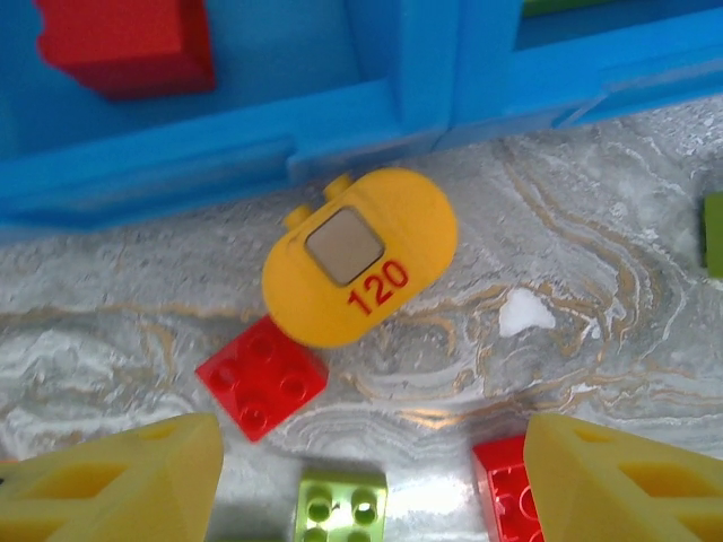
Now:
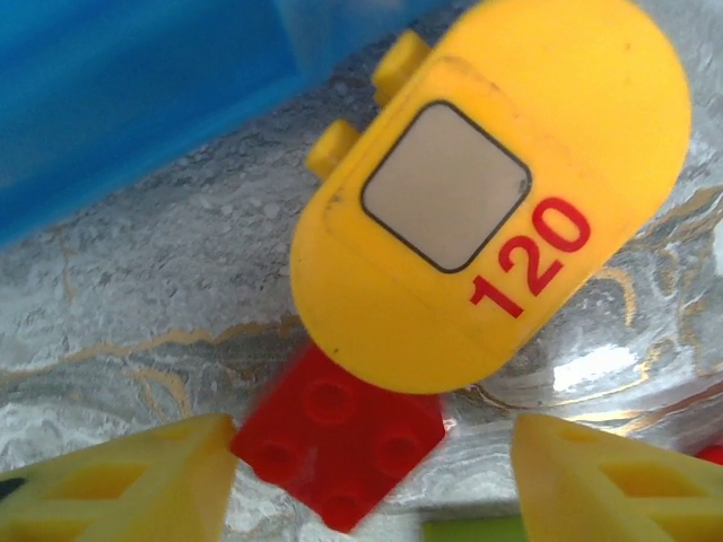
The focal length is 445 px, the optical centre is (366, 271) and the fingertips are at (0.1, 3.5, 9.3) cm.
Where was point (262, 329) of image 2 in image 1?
[232, 314]
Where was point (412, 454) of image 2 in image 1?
[303, 392]
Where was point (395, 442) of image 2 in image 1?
[294, 380]
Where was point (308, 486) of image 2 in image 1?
[238, 402]
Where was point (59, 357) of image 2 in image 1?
[97, 306]
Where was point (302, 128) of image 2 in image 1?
[285, 204]
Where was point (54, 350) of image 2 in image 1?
[95, 301]
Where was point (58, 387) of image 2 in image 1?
[88, 326]
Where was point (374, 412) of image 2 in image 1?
[287, 363]
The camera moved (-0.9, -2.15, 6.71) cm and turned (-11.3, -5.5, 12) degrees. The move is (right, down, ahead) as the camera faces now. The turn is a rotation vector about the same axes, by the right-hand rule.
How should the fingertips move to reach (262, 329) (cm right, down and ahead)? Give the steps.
In image 1: (232, 314)
Lens distortion: small
Without the rotation = (232, 314) rotated by (11.3, 5.5, -12) degrees = (280, 248)
Shift in y = 248 − 329 = -81 px
Pixels from centre = 248 − 271 = -23 px
Depth = (focal length × move down − pixels from centre × move ahead) / shift = (445 × (-2.15) − (-23) × 6.71) / (-81) = (-956.75 − (-154.33)) / (-81) = -802.42 / (-81) = 9.9 cm
Right of the camera = (x − centre x) × depth / focal length = (262 − 366) × 9.9 / 445 = -2.3 cm
Down from the camera = (y − centre y) × depth / focal length = (329 − 271) × 9.9 / 445 = 1.3 cm
From the fingertips = (right, down, depth) − fingertips = (-2.3, 1.3, 9.9) − (0.1, 3.5, 9.3) = (-2.4, -2.2, 0.6) cm
Between the fingers? maybe
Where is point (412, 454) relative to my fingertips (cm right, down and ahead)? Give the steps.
In image 1: (303, 392)
Lens distortion: small
Without the rotation = (303, 392) rotated by (11.3, 5.5, -12) degrees = (364, 307)
Shift in y = 307 − 454 = -147 px
Pixels from centre = 307 − 271 = 36 px
Depth = (focal length × move down − pixels from centre × move ahead) / shift = (445 × (-2.15) − 36 × 6.71) / (-147) = (-956.75 − 241.56) / (-147) = -1198.31 / (-147) = 8.2 cm
Right of the camera = (x − centre x) × depth / focal length = (412 − 366) × 8.2 / 445 = 0.8 cm
Down from the camera = (y − centre y) × depth / focal length = (454 − 271) × 8.2 / 445 = 3.4 cm
From the fingertips = (right, down, depth) − fingertips = (0.8, 3.4, 8.2) − (0.1, 3.5, 9.3) = (0.7, -0.1, -1.1) cm
Between the fingers? yes
